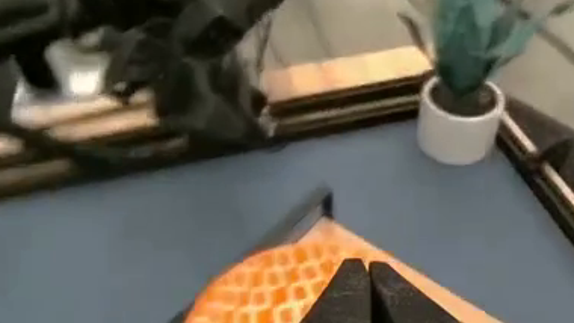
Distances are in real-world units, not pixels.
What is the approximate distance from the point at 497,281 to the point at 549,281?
5.1 cm

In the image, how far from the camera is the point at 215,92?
428mm

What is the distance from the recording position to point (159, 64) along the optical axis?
40.9 centimetres

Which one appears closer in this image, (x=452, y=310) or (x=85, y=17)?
(x=452, y=310)

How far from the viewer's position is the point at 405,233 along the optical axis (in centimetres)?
52.7

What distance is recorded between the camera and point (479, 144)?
593 millimetres

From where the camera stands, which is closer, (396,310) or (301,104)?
(396,310)

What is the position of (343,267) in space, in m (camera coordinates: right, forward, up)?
(0.012, 0.097, -0.022)

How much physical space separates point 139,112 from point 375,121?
0.327m

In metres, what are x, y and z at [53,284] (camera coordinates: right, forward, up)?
(-0.251, 0.534, -0.134)

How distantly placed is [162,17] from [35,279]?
31.9 centimetres

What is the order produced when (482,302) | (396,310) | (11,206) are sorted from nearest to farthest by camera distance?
(396,310)
(482,302)
(11,206)

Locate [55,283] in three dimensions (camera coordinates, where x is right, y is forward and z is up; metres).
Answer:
(-0.250, 0.535, -0.133)

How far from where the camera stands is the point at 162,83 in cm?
41.6

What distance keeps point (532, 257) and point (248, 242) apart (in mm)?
305

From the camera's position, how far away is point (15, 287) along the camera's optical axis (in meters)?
0.537

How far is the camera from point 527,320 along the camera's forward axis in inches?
16.92

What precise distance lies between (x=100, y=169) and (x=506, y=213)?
1.674 ft

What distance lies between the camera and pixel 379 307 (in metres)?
0.079

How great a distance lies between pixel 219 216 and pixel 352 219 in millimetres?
158

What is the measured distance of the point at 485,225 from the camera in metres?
0.525

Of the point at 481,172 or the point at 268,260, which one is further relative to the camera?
the point at 481,172

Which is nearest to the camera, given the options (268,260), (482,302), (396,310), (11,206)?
(396,310)
